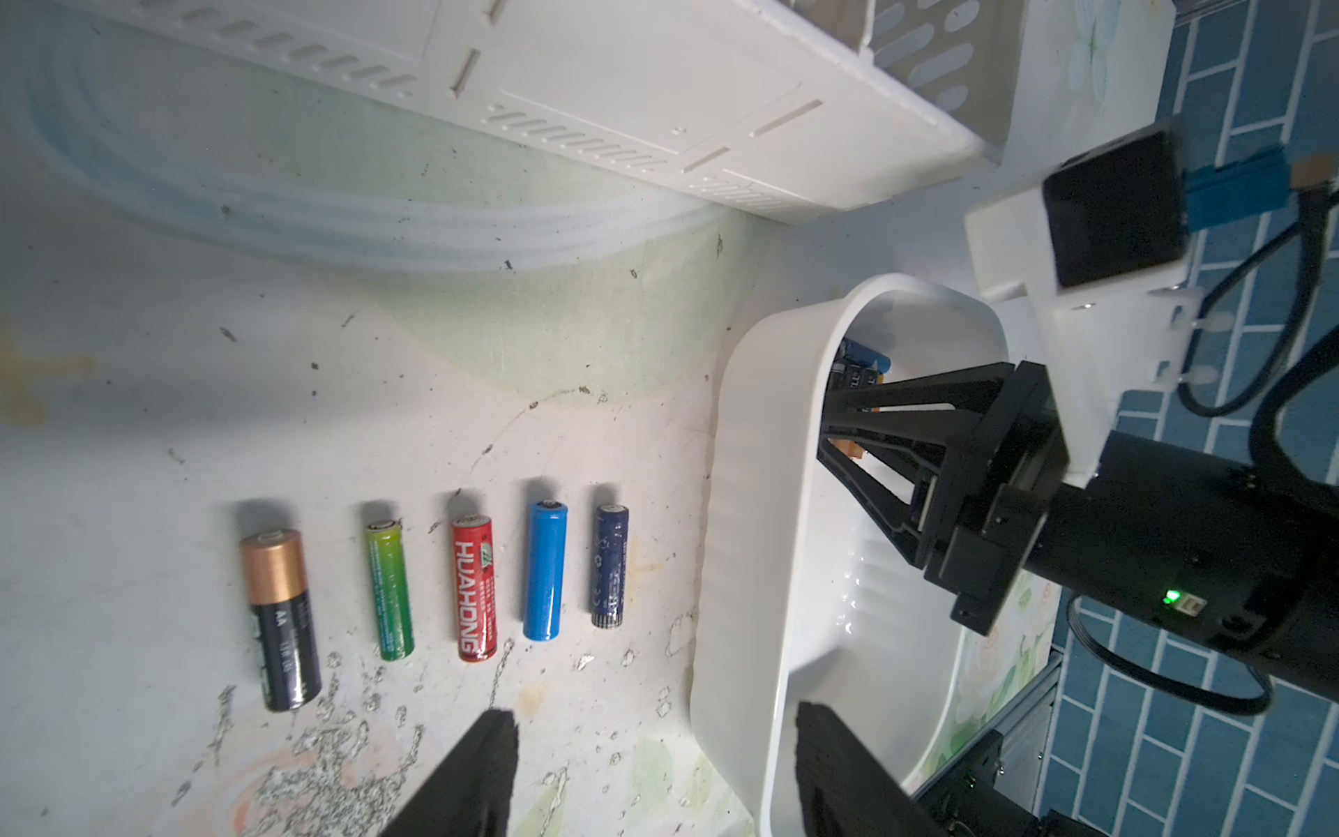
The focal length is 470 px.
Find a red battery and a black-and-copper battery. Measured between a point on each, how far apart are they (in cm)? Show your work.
Red battery: at (471, 530), depth ≈ 15.8 cm
Black-and-copper battery: at (272, 550), depth ≈ 12.9 cm
Offset in the image plane ≈ 4.3 cm
Depth offset = 15.8 - 12.9 = 2.9 cm
Straight-line distance = √(offset in the image plane² + depth offset²) = √(4.3² + 2.9²) = 5.2 cm
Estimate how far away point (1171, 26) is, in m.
0.496
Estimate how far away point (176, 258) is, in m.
0.117
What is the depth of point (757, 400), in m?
0.192
